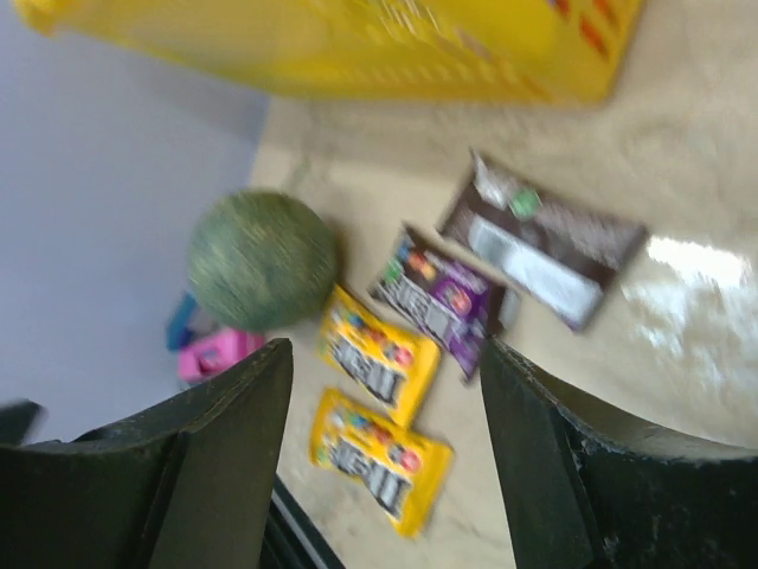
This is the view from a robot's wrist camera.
will need to grip the green netted melon, how wide is it
Measure in inches. No need to be exact. Digits only.
4
What's the distance from my viewpoint to the yellow packet near column 400, row 465? Measure in inches. No need to be exact. Digits only.
12
Give the depth of the green netted melon relative to the camera. Measure in inches. No need to be exact. Digits only.
13
